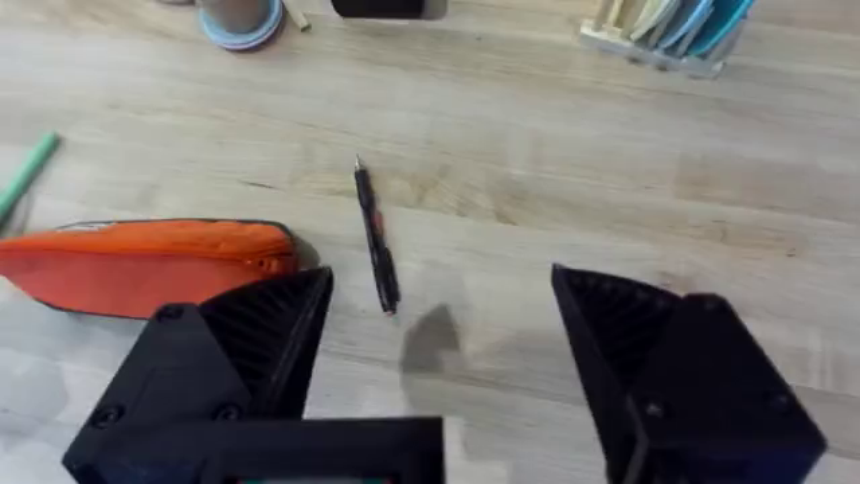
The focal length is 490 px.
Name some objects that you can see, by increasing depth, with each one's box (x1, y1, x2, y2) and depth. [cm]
- orange pencil case: [0, 219, 298, 319]; 35.6 cm
- dish rack: [579, 0, 752, 79]; 40.5 cm
- black pen: [355, 155, 400, 316]; 41.0 cm
- small wooden stick: [707, 19, 746, 62]; 43.5 cm
- green marker: [0, 132, 60, 222]; 46.6 cm

